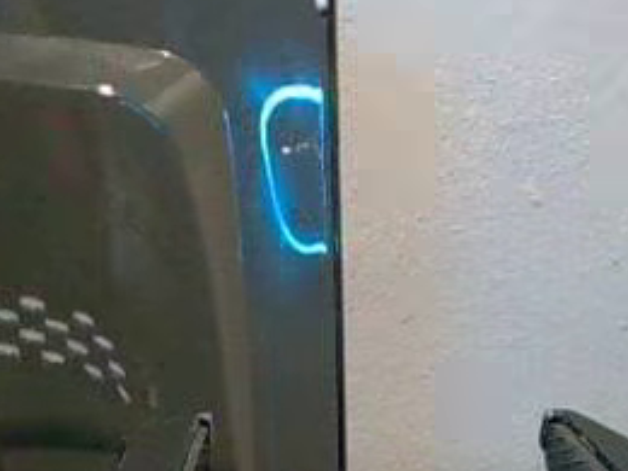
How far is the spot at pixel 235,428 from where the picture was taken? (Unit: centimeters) ~35.4 centimeters
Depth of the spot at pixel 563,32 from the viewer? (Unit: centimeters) ~56.0 centimeters
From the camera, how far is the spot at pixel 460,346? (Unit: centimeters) ~56.2 centimeters
